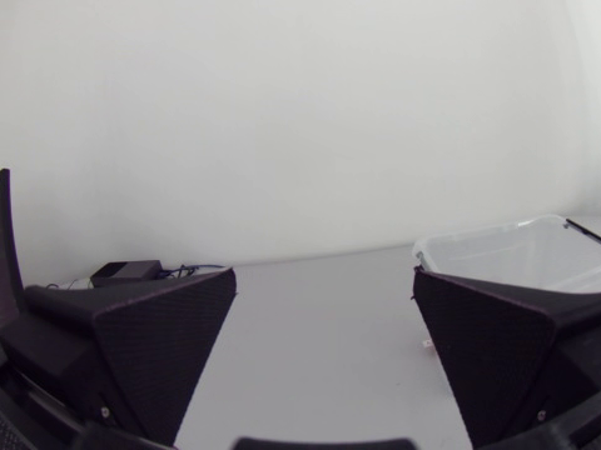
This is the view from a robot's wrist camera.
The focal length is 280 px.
Query: Camera distance of the container at x=517, y=244? Round it. Say it as you would aloud.
Result: fourteen inches
Query: checking depth order, point x=257, y=276 or point x=339, y=351 nearer the camera?
Result: point x=339, y=351
Query: Between point x=294, y=319 and point x=263, y=351, which is at greater depth?
Result: point x=294, y=319
